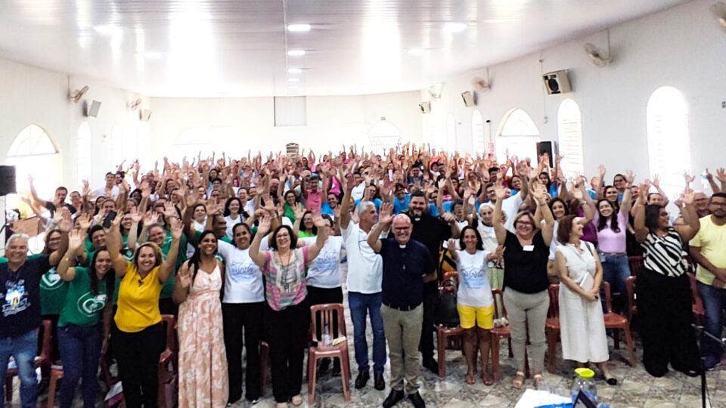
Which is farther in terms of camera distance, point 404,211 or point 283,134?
point 283,134

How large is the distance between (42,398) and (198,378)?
5.00ft

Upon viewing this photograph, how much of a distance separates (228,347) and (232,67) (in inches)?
290

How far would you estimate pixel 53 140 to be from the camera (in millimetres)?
9734

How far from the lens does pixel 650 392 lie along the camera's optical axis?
12.6 feet

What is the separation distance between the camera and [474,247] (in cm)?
408

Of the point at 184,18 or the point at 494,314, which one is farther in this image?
the point at 184,18

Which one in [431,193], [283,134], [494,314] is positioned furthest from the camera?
[283,134]

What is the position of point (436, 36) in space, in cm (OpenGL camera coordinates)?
(113, 257, -749)

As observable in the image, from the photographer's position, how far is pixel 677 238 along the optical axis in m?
3.99

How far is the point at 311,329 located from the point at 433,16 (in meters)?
4.23

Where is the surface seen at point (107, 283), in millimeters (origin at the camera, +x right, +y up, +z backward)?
(-1838, -573, -3500)

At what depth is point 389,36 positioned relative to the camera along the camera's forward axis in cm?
737

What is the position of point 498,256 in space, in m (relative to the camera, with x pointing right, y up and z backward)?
(1.10, -0.43, -3.95)

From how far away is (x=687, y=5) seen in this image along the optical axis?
6113 mm

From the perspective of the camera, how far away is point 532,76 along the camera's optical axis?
10.2m

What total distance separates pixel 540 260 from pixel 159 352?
2909 millimetres

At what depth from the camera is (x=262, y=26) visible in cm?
625

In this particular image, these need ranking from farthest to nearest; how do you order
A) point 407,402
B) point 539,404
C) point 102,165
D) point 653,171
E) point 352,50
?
1. point 102,165
2. point 352,50
3. point 653,171
4. point 407,402
5. point 539,404

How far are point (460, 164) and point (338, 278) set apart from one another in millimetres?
6424

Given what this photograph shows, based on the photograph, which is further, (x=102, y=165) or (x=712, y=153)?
(x=102, y=165)

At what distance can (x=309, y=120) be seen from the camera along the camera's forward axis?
60.1ft

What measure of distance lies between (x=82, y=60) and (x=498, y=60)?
8.16m
